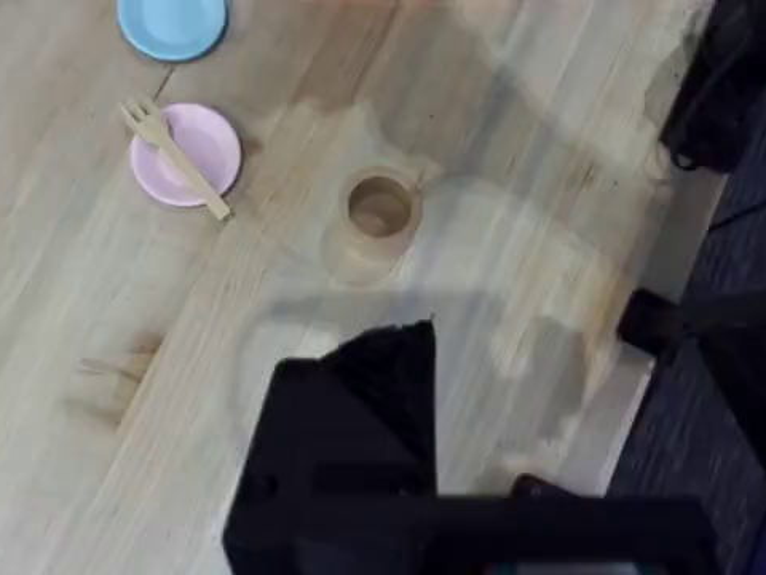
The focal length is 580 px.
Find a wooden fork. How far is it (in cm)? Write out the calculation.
Position in the image: (144, 114)
Edges: (127, 99), (222, 198)
Size in the image = √((222 − 127)² + (198 − 99)²) = 137 px
True size ≈ 10.9 cm
Depth = focal length × true size / size in the image = 580 × 10.9 / 137 = 46.1 cm
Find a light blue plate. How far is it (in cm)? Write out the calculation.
Position in the image: (173, 29)
Edges: (123, 31), (224, 31)
Size in the image = 224 − 123 = 101 px
True size ≈ 7.4 cm
Depth = focal length × true size / size in the image = 580 × 7.4 / 101 = 42.5 cm
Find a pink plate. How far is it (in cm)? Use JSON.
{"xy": [205, 134], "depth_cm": 44.3}
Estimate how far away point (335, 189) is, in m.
0.46
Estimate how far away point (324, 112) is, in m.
0.46
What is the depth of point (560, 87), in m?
0.49
